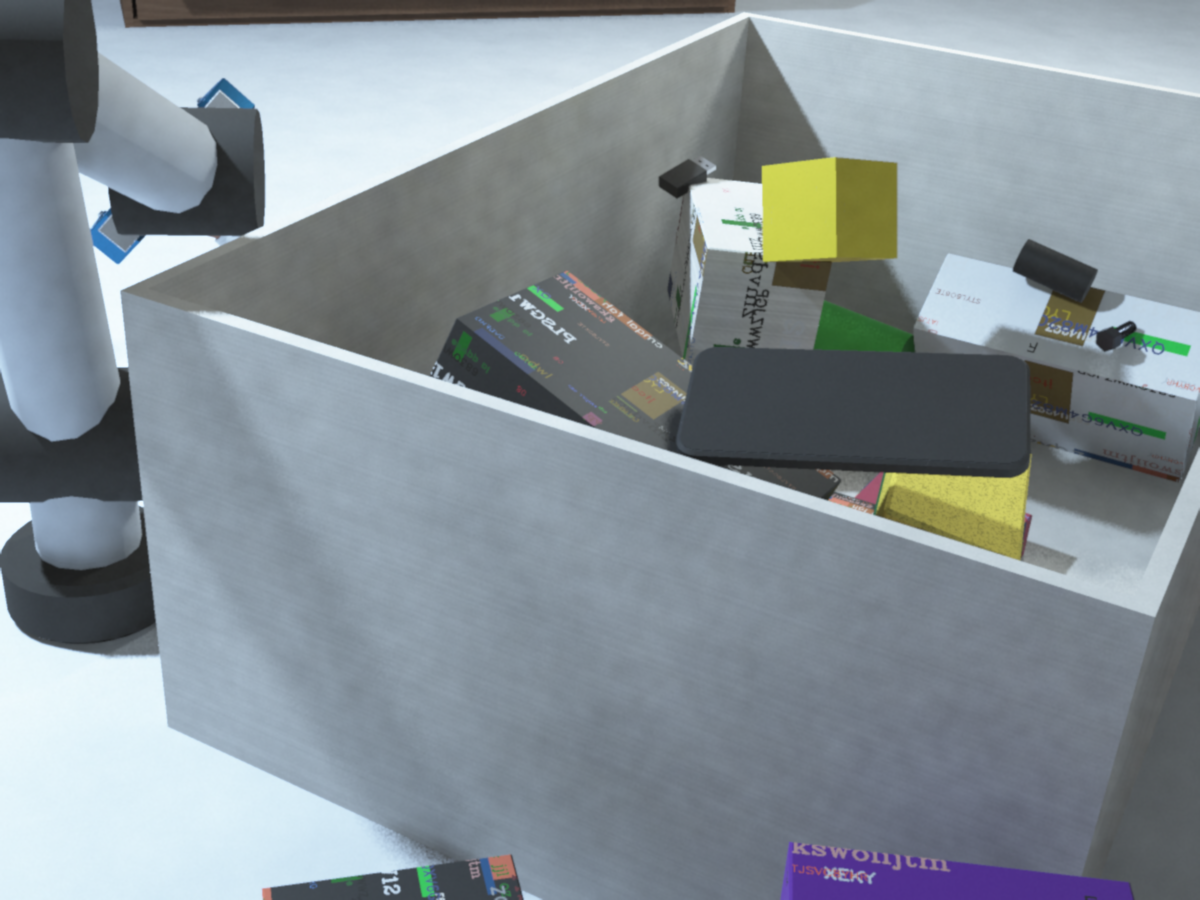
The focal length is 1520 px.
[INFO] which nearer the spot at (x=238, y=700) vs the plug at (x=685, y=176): spot at (x=238, y=700)
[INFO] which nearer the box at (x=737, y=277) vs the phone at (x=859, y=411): phone
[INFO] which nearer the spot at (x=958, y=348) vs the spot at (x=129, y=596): spot at (x=129, y=596)
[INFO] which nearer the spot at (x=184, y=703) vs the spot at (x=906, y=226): spot at (x=184, y=703)
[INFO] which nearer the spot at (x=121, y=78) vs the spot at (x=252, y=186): spot at (x=121, y=78)
